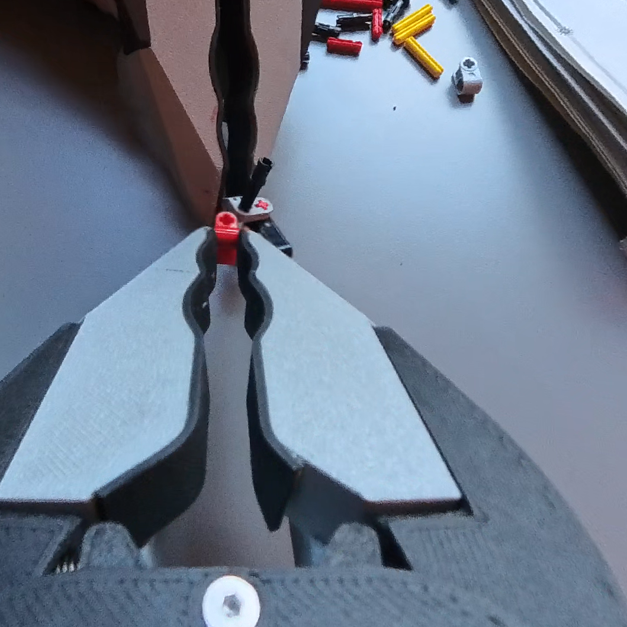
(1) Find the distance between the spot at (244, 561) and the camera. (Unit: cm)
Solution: 14.8 cm or so.
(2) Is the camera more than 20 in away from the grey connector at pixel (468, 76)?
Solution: no
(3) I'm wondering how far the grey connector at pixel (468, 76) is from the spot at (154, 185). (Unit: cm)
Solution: Somewhere around 13.9 cm.
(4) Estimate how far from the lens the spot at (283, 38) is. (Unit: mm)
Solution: 159 mm.
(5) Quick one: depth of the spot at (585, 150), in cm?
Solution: Its depth is about 21.4 cm.
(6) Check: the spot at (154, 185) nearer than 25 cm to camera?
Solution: yes
